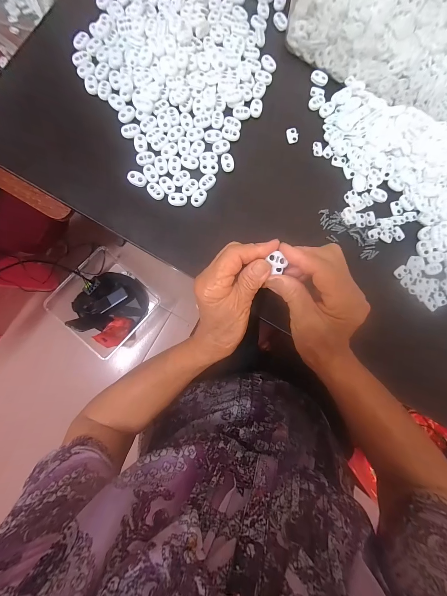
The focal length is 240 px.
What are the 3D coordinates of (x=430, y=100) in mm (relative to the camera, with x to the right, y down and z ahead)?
(277, -265, 328)

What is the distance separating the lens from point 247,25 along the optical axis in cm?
31.6

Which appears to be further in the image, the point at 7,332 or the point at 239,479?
the point at 7,332

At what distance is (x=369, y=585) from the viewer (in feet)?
0.567

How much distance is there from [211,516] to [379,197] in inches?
15.48

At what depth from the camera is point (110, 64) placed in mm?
298

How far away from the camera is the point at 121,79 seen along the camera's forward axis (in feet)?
0.965

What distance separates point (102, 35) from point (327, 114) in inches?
11.61

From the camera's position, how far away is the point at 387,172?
1.039 feet

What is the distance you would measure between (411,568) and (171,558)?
0.605 feet

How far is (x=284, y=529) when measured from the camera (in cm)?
20.4

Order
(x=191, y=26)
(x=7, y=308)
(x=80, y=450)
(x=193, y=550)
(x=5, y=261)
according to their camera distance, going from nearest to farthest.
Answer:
(x=193, y=550) < (x=80, y=450) < (x=191, y=26) < (x=5, y=261) < (x=7, y=308)

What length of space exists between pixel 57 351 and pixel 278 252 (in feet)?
5.688

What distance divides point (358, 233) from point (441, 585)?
12.56 inches

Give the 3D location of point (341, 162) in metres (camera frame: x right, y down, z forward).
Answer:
(0.152, -0.175, 0.316)

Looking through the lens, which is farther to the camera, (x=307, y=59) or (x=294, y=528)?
(x=307, y=59)

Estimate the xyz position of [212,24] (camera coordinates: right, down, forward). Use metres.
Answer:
(-0.015, -0.348, 0.310)

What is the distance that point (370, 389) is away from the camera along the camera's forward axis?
0.809 feet

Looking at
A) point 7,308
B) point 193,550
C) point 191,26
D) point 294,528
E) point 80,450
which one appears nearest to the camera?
point 193,550

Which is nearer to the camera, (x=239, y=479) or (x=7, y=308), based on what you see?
(x=239, y=479)

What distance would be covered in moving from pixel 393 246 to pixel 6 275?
0.945 metres

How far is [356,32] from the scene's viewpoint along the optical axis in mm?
300

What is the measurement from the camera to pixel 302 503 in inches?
8.86
